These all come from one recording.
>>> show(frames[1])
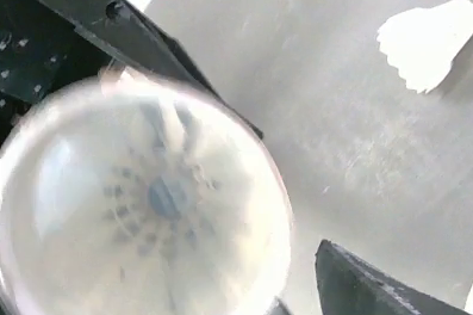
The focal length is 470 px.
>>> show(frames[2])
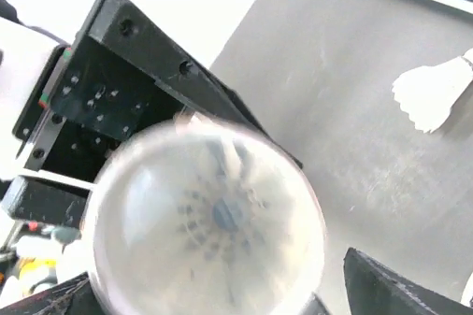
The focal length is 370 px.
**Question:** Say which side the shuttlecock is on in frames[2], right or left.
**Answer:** right

